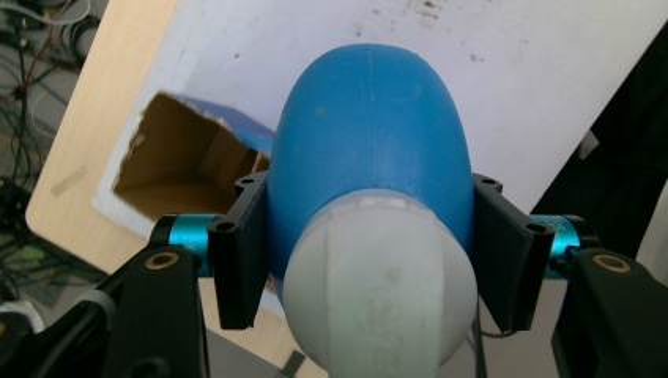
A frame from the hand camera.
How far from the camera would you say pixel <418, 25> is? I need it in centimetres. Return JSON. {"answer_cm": 39.4}
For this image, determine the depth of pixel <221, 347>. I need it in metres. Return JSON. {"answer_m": 1.105}
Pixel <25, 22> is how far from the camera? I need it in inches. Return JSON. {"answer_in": 41.9}
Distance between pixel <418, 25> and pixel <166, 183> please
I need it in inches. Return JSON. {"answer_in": 13.0}
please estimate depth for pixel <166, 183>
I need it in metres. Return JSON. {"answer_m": 0.359}
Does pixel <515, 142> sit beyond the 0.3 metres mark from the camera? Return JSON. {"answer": true}
